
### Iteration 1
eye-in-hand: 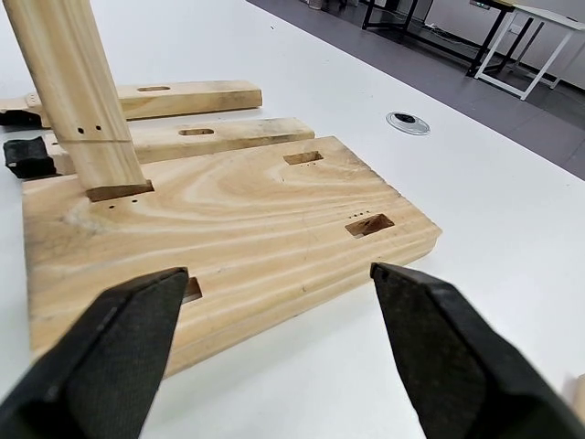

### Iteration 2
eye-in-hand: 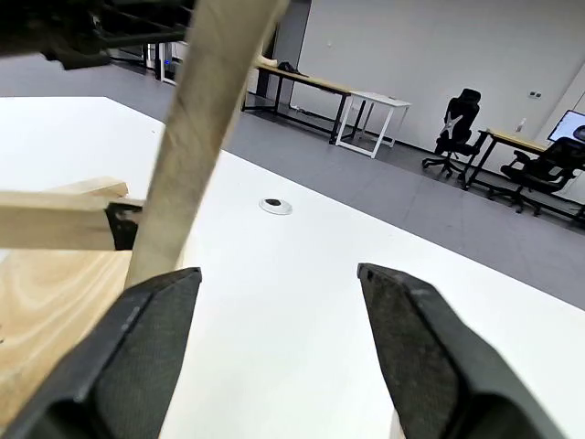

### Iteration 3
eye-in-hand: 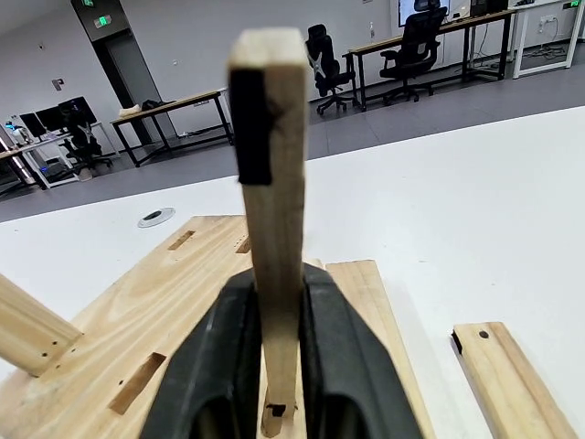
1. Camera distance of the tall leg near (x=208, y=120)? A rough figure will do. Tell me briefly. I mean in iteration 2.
0.10 metres or so.
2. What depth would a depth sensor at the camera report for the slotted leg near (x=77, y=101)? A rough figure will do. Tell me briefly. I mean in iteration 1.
I'd estimate 0.14 metres.
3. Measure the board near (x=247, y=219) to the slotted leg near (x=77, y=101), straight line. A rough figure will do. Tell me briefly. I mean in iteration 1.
Approximately 0.10 metres.
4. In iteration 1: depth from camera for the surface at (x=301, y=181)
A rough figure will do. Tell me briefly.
Roughly 0.21 metres from the viewpoint.
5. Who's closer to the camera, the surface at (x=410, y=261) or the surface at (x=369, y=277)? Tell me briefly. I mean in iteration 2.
The surface at (x=369, y=277) is nearer.
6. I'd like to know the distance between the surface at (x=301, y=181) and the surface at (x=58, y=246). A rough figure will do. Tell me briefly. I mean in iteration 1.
It comes to 0.15 metres.
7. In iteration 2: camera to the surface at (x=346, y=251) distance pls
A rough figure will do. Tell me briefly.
Looks like 0.39 metres.
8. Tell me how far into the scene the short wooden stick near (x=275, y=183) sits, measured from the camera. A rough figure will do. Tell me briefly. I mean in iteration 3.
Roughly 0.06 metres from the viewpoint.
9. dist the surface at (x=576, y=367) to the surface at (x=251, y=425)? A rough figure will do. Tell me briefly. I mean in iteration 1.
~0.21 metres
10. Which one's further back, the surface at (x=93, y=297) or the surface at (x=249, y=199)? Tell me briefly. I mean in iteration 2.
The surface at (x=249, y=199), it's more distant.
